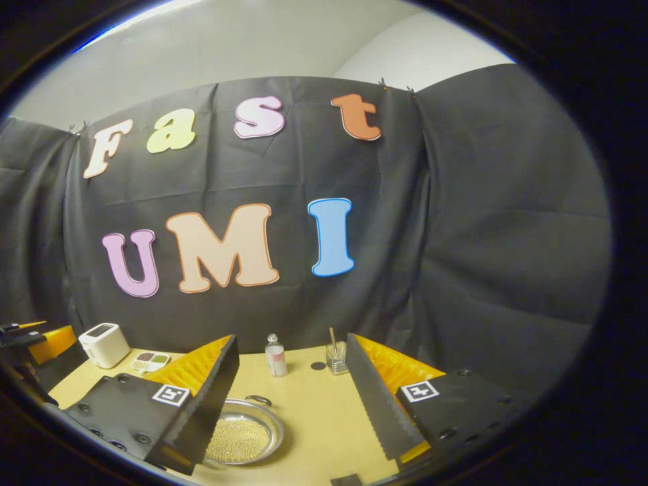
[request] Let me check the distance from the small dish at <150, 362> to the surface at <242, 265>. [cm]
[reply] 63
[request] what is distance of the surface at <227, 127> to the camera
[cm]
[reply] 69
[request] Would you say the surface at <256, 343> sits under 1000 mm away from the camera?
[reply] Yep.
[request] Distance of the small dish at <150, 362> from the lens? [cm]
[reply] 53
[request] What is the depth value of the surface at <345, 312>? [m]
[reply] 0.84
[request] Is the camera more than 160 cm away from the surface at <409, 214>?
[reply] Nope.
